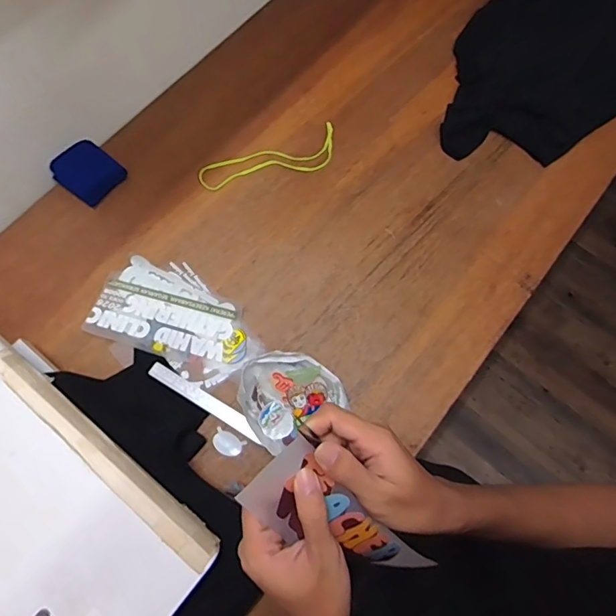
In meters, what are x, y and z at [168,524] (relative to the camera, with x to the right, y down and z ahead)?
(-0.187, 0.290, 0.620)

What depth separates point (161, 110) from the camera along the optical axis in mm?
1037

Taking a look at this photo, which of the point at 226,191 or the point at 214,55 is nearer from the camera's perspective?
the point at 226,191

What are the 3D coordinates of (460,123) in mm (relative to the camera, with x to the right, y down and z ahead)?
(331, -401, 1006)

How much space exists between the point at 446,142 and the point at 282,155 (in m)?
0.360

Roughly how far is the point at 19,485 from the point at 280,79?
3.122 feet

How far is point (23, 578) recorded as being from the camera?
23.42 inches

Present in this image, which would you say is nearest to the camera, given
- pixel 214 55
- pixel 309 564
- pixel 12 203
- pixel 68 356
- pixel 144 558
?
pixel 309 564

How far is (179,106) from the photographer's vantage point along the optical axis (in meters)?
1.045

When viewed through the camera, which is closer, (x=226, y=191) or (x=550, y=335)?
(x=226, y=191)

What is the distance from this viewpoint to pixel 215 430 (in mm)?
817

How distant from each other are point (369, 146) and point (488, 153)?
0.259 meters

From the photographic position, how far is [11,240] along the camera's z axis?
966mm

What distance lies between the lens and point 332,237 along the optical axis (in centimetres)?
94.2

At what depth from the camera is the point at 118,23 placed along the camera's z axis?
91.0 centimetres

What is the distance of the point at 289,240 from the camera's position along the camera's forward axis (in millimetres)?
945

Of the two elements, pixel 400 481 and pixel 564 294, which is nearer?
pixel 400 481

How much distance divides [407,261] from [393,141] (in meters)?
0.287

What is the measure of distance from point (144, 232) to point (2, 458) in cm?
48.3

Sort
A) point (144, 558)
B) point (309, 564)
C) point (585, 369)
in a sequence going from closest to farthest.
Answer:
point (309, 564) < point (144, 558) < point (585, 369)

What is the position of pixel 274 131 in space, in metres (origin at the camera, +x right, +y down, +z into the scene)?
(-0.076, -0.395, 1.034)

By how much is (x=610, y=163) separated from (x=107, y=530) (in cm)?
117.7

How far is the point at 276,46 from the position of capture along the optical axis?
43.65 inches
